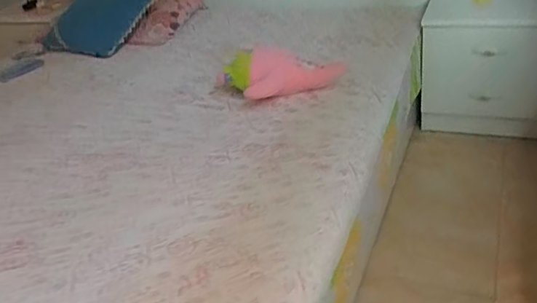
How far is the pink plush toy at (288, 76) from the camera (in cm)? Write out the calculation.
Endpoints: (217, 83), (341, 63)
Physical size ≈ 39.9 cm
Size in the image = √((341 - 217)² + (83 - 63)²) = 126 px
Focal length ≈ 520 px
Distance from the camera = focal length · physical size / size in the image = 520 · 39.9 / 126 = 164.7 cm
